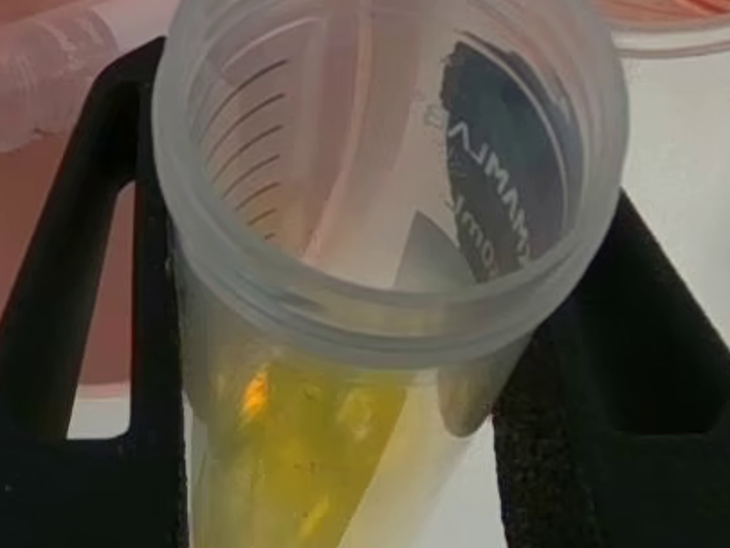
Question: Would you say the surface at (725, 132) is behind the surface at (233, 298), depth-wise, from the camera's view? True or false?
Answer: true

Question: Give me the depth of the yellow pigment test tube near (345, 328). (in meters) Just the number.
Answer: 0.086

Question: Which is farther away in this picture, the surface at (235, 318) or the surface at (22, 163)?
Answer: surface at (22, 163)

